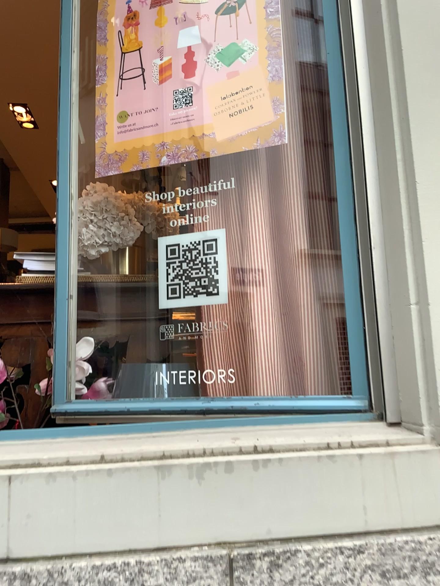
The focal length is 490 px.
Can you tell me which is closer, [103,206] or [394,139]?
[394,139]

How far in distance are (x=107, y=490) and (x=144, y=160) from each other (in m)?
0.96

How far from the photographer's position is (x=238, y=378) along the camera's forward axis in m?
1.41

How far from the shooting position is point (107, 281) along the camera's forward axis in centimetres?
173

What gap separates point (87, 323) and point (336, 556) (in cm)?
113

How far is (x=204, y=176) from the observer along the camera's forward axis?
1.50 metres

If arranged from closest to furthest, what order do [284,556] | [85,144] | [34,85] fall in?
[284,556], [85,144], [34,85]

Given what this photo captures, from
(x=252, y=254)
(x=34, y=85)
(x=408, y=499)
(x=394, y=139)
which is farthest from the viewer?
(x=34, y=85)

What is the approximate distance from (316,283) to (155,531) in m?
0.84

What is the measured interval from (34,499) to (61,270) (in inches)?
37.1

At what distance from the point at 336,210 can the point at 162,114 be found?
24.4 inches

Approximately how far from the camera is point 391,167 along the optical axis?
106cm

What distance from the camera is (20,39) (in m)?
3.43

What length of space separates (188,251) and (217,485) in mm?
680

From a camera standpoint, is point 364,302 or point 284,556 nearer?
point 284,556

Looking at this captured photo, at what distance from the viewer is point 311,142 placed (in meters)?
1.56

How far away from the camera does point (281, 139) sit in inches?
57.1

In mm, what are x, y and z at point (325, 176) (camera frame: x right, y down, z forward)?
(341, -354, 1570)

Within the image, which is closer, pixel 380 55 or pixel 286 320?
pixel 380 55

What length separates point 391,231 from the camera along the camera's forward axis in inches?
41.5

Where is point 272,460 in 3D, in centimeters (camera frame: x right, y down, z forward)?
(10, 32, 89)

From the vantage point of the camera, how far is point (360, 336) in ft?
3.69

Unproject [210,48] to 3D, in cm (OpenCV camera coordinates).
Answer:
(-2, -70, 144)
